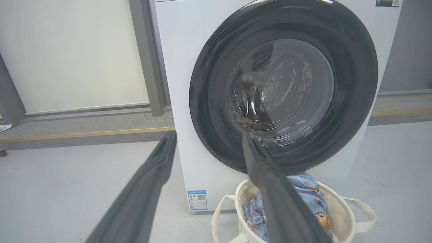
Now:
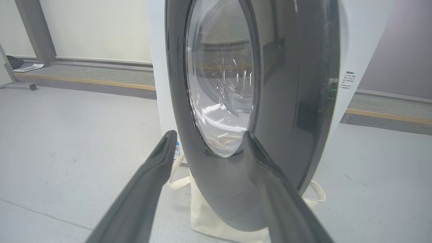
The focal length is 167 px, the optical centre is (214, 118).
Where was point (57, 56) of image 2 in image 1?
[27, 112]
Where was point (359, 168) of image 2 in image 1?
[371, 169]
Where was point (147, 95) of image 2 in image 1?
[141, 138]
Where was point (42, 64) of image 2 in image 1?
[9, 125]
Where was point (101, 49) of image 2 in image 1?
[79, 97]
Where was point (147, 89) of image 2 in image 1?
[140, 132]
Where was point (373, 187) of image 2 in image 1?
[391, 185]
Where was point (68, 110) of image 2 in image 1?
[53, 174]
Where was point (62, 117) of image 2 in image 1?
[48, 184]
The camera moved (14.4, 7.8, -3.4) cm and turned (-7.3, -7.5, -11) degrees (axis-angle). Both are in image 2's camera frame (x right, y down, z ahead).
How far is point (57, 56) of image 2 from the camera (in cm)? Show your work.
Same point in image 1: (27, 112)
Lens distortion: too large to triangulate
Estimated depth ~ 148.0 cm
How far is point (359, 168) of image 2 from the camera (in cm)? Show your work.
Same point in image 1: (371, 169)
Lens distortion: too large to triangulate
Estimated depth ~ 78.0 cm
